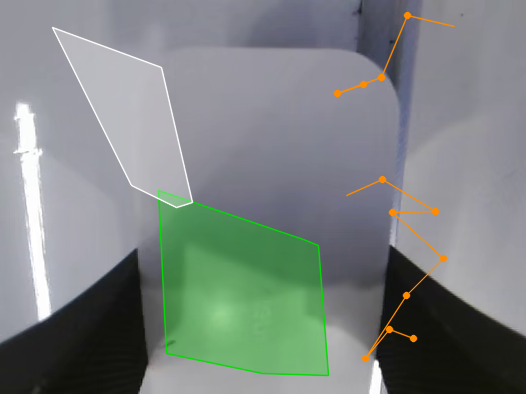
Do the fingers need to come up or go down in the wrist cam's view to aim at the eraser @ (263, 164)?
up

